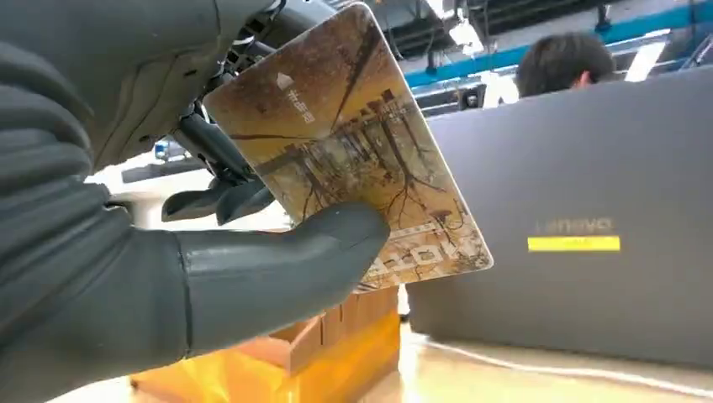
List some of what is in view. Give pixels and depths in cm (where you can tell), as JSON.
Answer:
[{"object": "cardboard box", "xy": [336, 337], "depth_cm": 28.3}, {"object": "laptop", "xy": [581, 218]}, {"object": "brown picture card", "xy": [353, 151]}]

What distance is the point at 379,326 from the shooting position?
0.336 meters

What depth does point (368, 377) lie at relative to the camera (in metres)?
0.319

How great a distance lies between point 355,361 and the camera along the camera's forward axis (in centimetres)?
30.4
